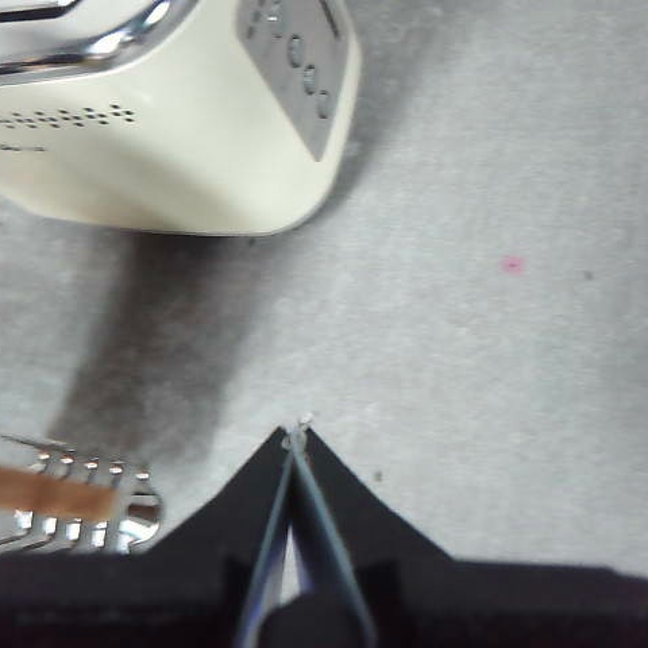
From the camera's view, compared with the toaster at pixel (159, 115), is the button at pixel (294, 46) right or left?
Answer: right
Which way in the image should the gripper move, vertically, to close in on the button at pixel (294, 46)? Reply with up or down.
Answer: up
